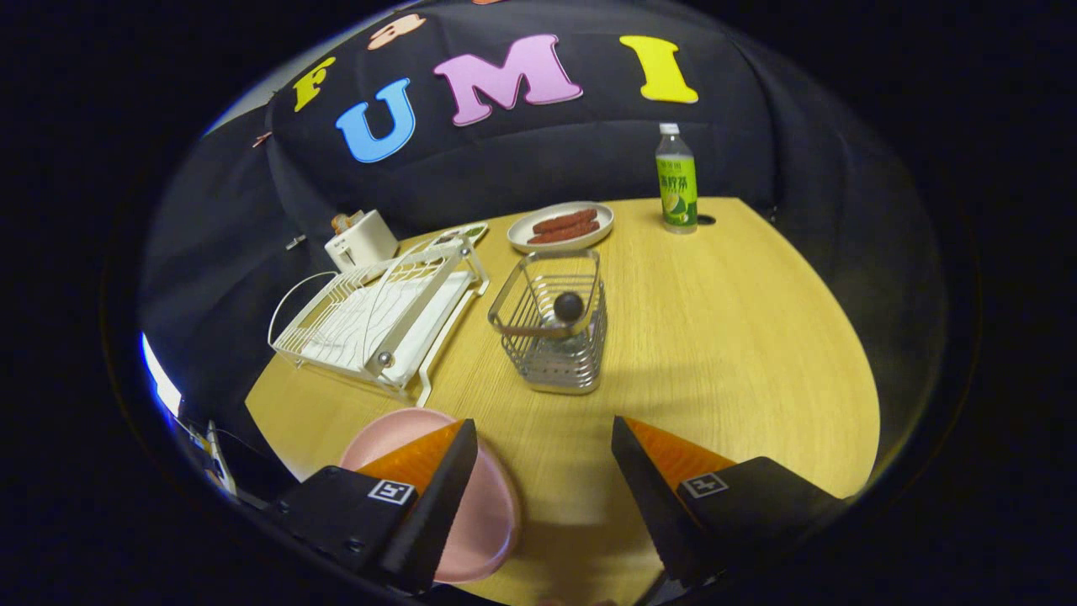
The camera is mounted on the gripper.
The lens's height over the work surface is 22.6 centimeters.
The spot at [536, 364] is 3.3 centimeters above the work surface.
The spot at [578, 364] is 3.5 centimeters above the work surface.
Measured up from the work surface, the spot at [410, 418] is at 2.2 centimeters.
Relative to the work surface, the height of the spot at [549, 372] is 2.5 centimeters.
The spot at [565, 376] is 2.2 centimeters above the work surface.
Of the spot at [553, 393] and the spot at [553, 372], the spot at [553, 393] is lower.
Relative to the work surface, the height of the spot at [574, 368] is 3.0 centimeters.
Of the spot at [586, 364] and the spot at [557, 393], the spot at [586, 364] is higher.
